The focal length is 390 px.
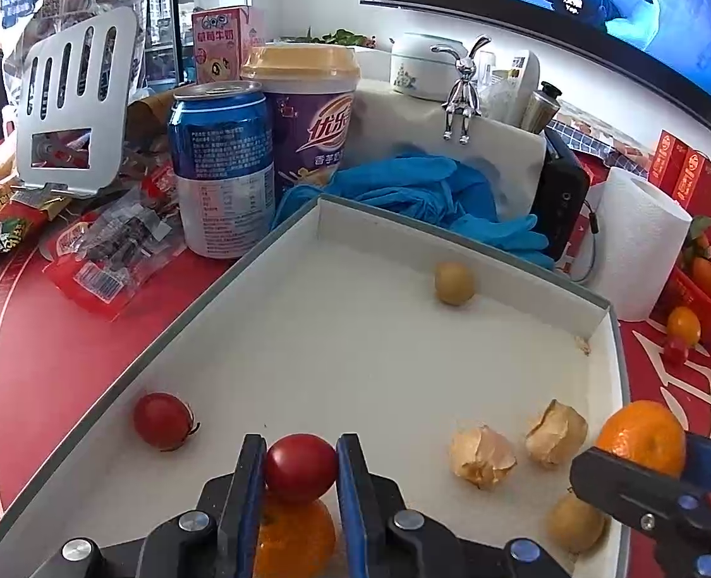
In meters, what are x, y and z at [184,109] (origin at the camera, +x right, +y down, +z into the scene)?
(-0.090, -0.105, 0.187)

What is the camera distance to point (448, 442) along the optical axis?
6.32 inches

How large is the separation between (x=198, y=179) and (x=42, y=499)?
0.183 meters

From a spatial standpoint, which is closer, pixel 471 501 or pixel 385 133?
pixel 471 501

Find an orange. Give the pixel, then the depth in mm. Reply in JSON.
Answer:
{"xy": [293, 541], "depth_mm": 96}

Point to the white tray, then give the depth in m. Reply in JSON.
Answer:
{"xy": [600, 310], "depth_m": 0.213}

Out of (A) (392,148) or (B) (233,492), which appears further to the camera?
(A) (392,148)

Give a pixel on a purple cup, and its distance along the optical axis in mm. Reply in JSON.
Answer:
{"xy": [309, 121], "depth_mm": 233}

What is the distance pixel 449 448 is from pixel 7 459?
215 mm

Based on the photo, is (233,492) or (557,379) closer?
(233,492)

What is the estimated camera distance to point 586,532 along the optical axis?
0.111 m

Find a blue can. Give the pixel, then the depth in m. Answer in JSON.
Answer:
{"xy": [224, 168], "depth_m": 0.206}

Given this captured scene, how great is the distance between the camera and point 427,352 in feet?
0.661

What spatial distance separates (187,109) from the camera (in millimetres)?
186

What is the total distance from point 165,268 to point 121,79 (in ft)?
0.433

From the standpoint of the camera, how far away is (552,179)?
26.2cm

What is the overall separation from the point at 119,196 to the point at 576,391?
1.084 ft

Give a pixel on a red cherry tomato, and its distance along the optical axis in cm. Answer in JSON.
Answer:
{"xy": [301, 465], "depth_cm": 9.9}

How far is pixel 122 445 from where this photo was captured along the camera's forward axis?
0.128 metres

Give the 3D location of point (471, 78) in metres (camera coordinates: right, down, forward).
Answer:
(0.084, -0.149, 0.236)

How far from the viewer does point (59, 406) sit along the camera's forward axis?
5.79 inches

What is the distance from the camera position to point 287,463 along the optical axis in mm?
99
